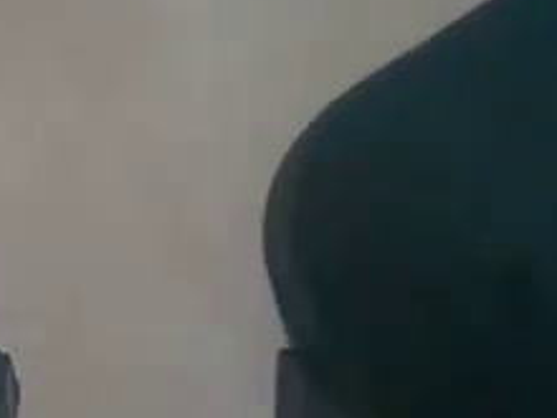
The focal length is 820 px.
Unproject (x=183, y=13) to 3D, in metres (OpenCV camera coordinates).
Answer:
(-0.021, -0.042, 0.179)

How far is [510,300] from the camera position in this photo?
135mm

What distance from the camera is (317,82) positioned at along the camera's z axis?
16.7 centimetres

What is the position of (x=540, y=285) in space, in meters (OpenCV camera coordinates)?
(0.038, 0.012, 0.135)

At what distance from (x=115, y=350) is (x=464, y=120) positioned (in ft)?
0.237

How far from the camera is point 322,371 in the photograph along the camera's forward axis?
9.9cm

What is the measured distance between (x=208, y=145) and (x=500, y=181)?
54 millimetres

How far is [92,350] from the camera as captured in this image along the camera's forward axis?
0.151 m

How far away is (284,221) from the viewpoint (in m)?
0.150

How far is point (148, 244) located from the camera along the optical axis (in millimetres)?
158

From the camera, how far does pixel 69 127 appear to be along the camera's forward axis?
173mm

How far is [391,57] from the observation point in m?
0.166

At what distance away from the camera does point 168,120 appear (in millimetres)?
169

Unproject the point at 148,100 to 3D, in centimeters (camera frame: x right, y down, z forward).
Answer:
(-2.7, -2.3, 17.2)

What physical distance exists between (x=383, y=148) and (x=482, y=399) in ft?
0.144

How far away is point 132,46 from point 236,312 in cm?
6.5
